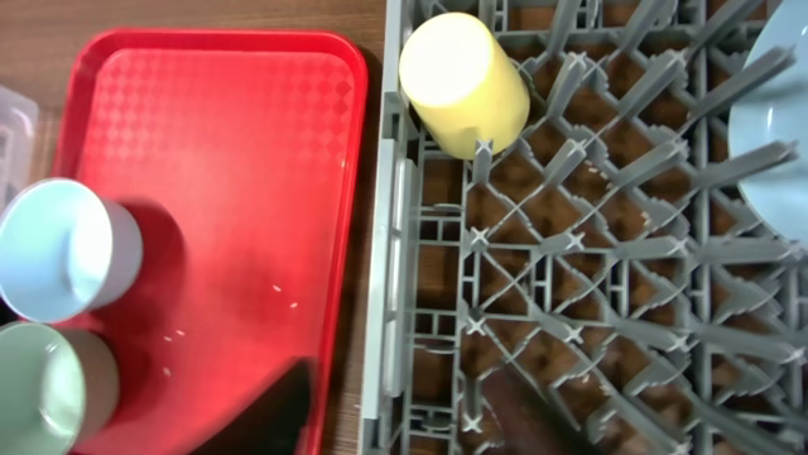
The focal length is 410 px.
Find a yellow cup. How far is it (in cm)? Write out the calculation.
Location: (458, 75)
Endpoints: (419, 116), (507, 57)
Apparent span = √((507 - 419)² + (116 - 57)²) = 106 px
Real span ≈ 6.2 cm
Depth = focal length · real span / apparent span = 410 · 6.2 / 106 = 24.0 cm
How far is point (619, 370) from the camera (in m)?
0.29
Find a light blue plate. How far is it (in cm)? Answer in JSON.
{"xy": [770, 114], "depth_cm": 26.0}
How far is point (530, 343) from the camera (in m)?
0.30
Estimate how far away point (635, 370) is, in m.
0.29
